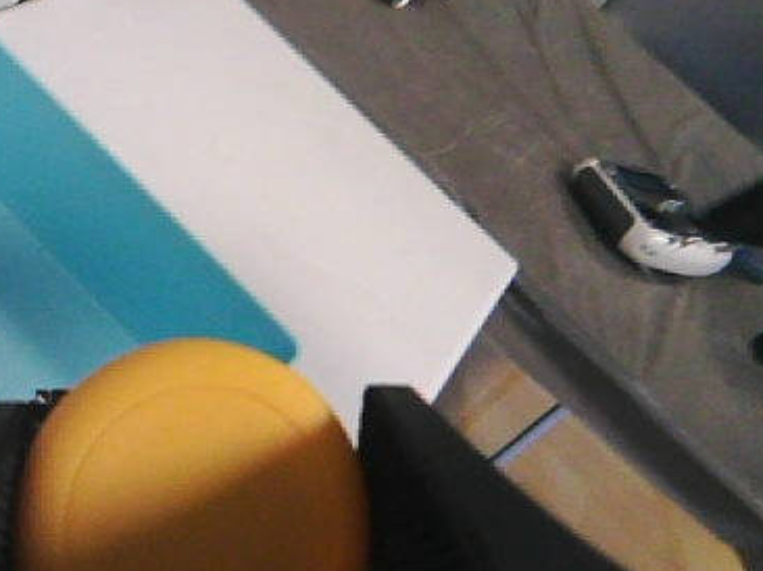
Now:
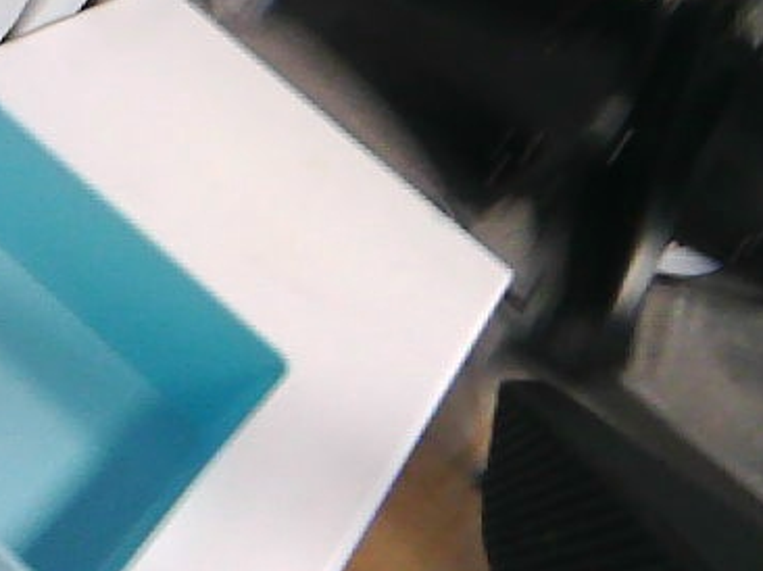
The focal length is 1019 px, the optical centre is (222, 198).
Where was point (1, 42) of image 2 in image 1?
[21, 1]
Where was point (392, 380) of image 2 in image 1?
[394, 367]
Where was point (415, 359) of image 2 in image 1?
[418, 347]
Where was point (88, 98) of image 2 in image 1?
[104, 64]
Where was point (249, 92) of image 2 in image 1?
[265, 66]
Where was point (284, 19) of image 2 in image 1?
moved
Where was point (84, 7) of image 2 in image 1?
out of view
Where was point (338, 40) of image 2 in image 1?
moved
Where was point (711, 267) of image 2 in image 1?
moved
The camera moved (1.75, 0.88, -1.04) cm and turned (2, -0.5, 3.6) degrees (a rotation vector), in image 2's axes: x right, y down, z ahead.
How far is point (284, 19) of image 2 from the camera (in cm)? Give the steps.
In image 1: it moved, so can't triangulate
Depth by eye: about 24.2 cm
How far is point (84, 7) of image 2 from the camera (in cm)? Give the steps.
In image 1: out of view, so can't triangulate
Depth by eye: about 98.0 cm
